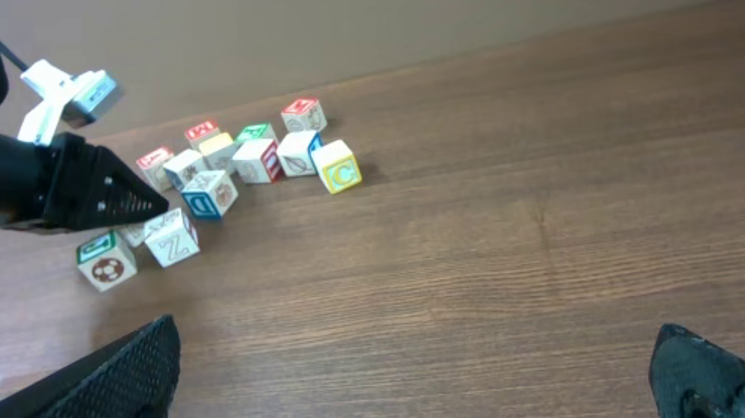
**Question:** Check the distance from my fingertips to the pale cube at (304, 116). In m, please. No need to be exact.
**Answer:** Around 0.42 m

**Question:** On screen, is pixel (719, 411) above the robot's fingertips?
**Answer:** No

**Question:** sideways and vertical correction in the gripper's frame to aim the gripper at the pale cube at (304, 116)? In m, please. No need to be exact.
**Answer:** 0.11 m to the left / 0.09 m down

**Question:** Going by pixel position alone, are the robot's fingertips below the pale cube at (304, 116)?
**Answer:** Yes

